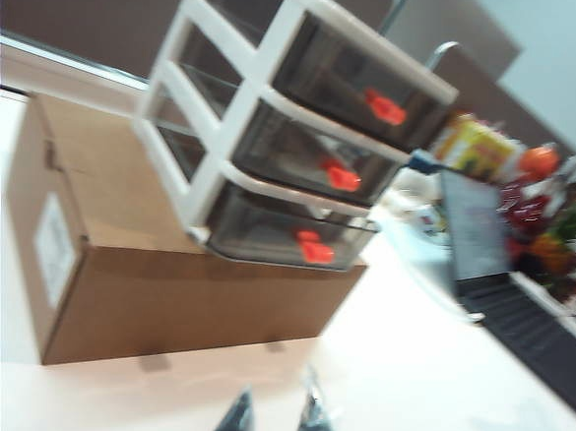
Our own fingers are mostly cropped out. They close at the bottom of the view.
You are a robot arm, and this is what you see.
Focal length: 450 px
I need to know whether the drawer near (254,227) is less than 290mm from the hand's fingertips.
Yes
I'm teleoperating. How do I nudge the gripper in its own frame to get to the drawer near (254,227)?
36mm to the left, 56mm down, 185mm forward
